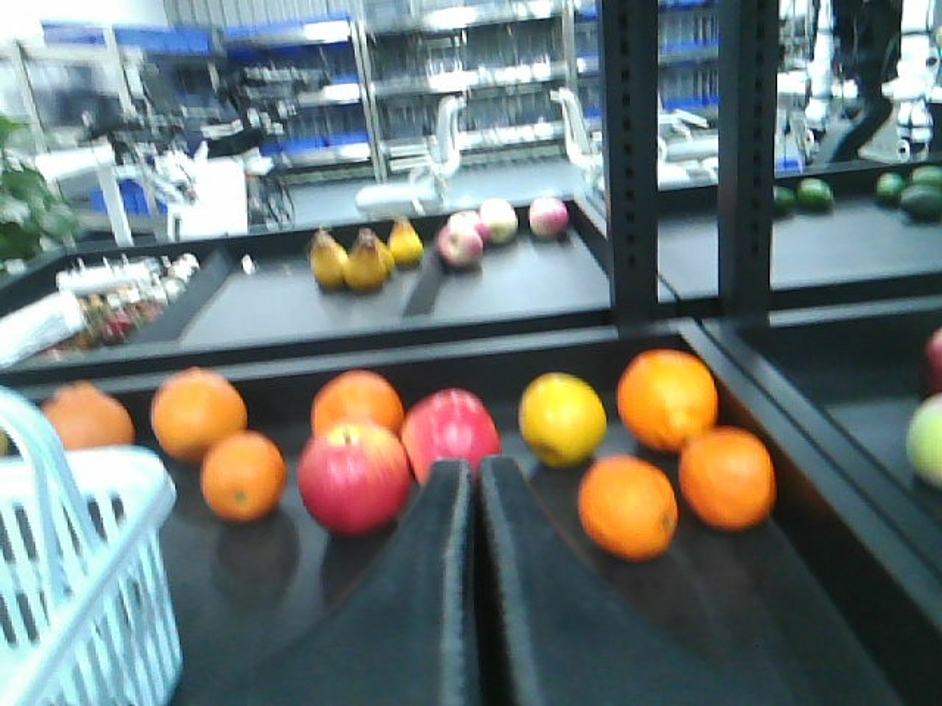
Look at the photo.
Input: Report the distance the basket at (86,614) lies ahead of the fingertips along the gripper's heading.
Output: roughly 192 mm
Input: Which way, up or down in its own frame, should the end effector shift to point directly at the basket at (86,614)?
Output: down
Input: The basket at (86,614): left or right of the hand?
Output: left
